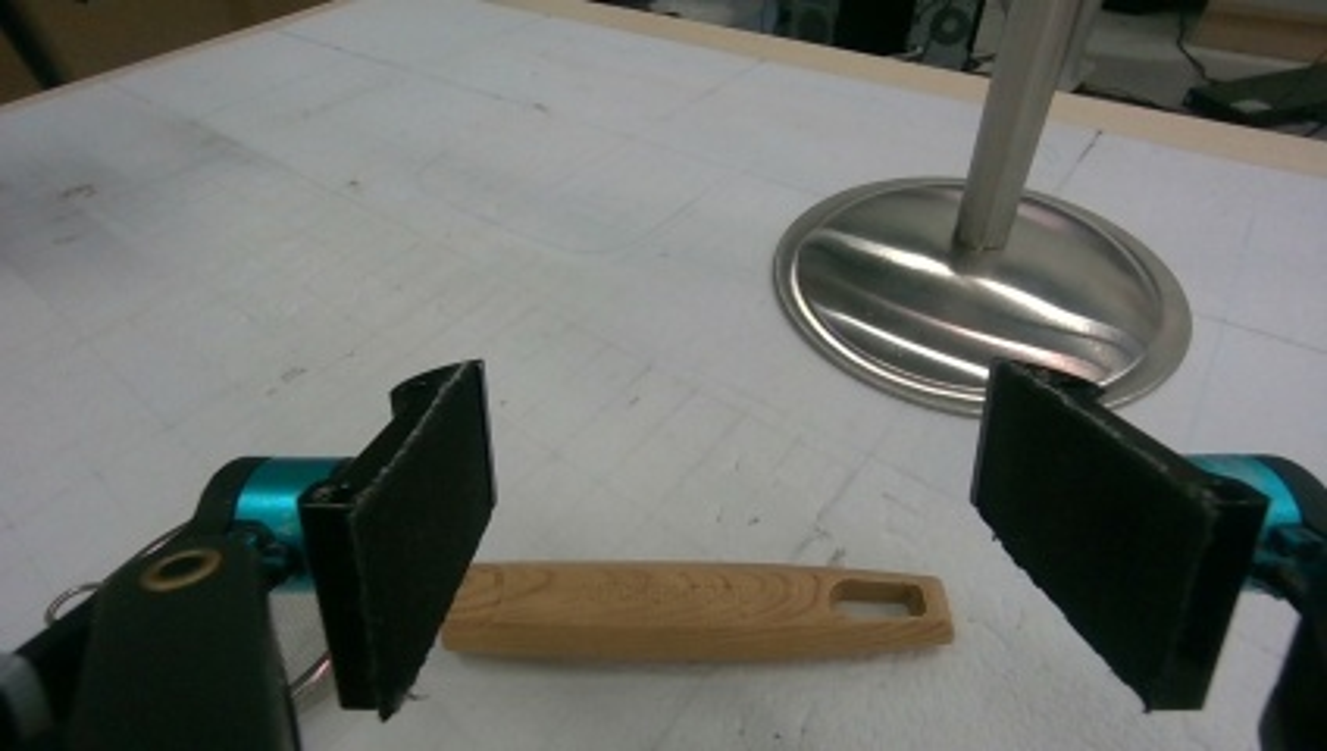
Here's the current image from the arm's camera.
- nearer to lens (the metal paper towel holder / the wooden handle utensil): The wooden handle utensil
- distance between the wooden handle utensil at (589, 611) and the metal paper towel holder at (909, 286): 16 centimetres
